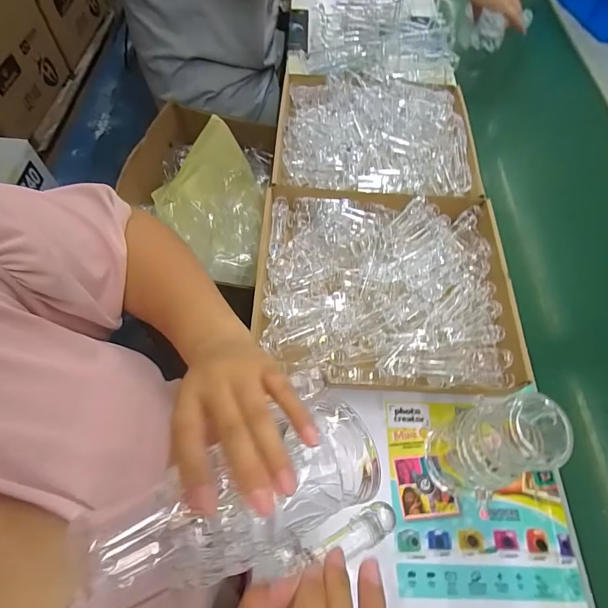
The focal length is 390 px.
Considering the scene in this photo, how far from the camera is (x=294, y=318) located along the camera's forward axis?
470 mm

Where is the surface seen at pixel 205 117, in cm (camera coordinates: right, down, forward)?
(-21.4, -40.6, 84.8)

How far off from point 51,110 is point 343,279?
1805 millimetres

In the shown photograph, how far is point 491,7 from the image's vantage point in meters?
0.710

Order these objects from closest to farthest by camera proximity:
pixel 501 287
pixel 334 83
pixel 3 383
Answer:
pixel 3 383, pixel 501 287, pixel 334 83

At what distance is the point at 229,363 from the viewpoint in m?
0.263

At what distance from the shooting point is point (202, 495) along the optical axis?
20.2 cm

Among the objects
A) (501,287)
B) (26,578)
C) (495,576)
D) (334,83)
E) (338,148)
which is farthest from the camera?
(334,83)

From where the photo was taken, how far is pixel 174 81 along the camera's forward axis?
896 mm

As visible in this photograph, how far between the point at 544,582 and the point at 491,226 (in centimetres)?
41.2

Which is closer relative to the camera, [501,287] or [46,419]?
[46,419]

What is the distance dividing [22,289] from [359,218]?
382 mm

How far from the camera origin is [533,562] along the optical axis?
0.392 m

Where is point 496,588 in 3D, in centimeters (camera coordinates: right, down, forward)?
(18.8, 27.8, 38.2)

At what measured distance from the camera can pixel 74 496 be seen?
0.750ft

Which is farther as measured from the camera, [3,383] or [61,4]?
[61,4]

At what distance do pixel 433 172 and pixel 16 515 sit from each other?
612mm

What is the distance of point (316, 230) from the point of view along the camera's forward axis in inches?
20.55

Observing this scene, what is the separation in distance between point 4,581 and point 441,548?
0.369 m

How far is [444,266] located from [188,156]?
63.6 cm

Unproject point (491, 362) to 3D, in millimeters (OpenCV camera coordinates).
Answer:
(218, 68, 453)

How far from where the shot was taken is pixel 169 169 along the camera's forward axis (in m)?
0.870

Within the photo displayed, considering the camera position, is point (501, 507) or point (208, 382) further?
point (501, 507)
